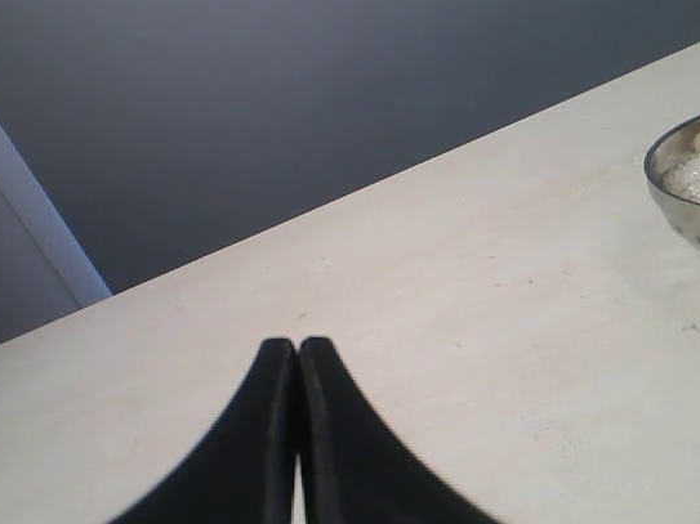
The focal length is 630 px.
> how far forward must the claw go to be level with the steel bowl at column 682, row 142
324 mm
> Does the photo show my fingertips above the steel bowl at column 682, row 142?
No
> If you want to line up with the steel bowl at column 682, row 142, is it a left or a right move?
Right
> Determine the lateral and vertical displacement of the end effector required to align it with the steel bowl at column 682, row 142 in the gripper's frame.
Right: 265 mm, down: 33 mm
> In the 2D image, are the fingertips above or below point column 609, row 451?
Above
